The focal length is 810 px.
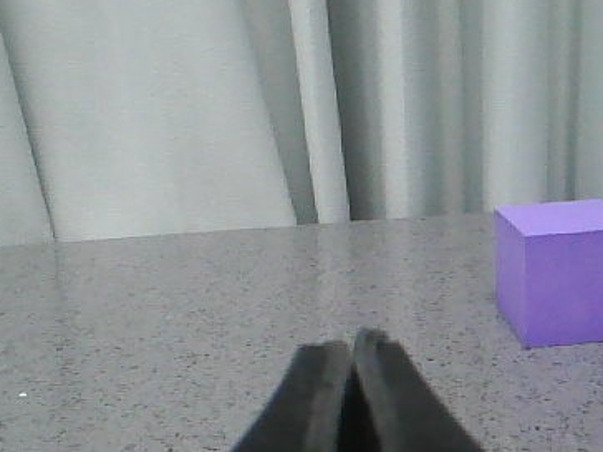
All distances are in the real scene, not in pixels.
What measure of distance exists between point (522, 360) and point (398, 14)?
1.083 feet

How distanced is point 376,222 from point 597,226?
0.281 meters

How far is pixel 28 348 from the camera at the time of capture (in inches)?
18.43

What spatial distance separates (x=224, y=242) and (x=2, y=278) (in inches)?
6.34

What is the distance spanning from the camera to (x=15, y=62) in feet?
2.144

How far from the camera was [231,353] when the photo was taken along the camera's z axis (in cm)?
43.5

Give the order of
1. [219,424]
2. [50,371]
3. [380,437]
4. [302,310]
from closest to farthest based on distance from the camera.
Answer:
[380,437] → [219,424] → [50,371] → [302,310]

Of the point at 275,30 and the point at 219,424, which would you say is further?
the point at 275,30

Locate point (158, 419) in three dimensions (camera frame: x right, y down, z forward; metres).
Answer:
(-0.064, 0.087, 0.372)

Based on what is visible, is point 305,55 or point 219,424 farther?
point 305,55

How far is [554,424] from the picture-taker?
336 millimetres

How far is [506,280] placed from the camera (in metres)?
0.440

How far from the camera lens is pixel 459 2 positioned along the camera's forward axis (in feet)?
2.138

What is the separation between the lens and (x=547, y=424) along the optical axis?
0.337m

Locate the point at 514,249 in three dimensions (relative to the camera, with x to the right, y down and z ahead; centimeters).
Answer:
(11.1, 1.2, 41.8)

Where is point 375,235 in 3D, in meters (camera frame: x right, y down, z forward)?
(0.057, 0.008, 0.629)

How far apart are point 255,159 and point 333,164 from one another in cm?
6.4

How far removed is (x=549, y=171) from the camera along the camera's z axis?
68.8 centimetres

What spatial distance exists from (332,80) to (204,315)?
0.249 m

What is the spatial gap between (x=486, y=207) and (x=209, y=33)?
27.0 cm

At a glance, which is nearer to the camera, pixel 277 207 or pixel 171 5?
pixel 171 5

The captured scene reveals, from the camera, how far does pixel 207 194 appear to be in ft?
2.208

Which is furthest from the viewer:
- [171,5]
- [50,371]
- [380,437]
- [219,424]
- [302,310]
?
[171,5]
